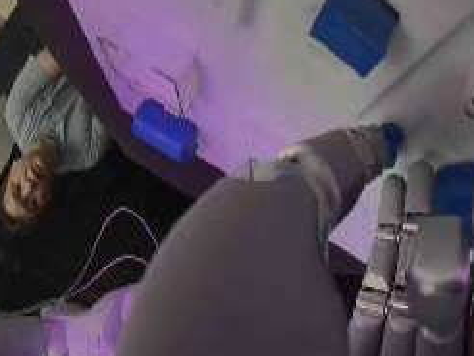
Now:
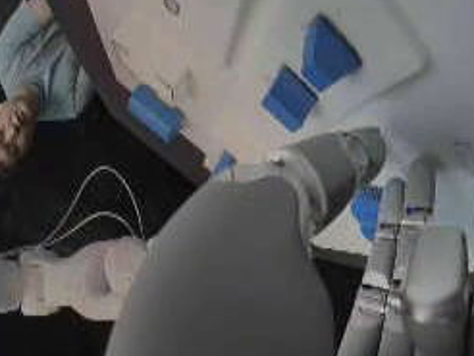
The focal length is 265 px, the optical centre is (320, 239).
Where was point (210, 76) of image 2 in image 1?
[223, 50]
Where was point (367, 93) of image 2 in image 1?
out of view
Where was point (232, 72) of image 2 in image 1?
[252, 30]
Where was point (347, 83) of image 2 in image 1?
out of view
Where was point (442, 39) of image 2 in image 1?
out of view
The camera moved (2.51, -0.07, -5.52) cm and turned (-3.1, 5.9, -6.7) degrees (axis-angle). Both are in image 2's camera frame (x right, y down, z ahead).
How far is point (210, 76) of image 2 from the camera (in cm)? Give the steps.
Same point in image 1: (223, 50)
Lens distortion: too large to triangulate
Estimated depth: about 17.3 cm
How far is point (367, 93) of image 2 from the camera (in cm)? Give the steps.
Same point in image 1: out of view, so can't triangulate
Estimated depth: about 10.6 cm
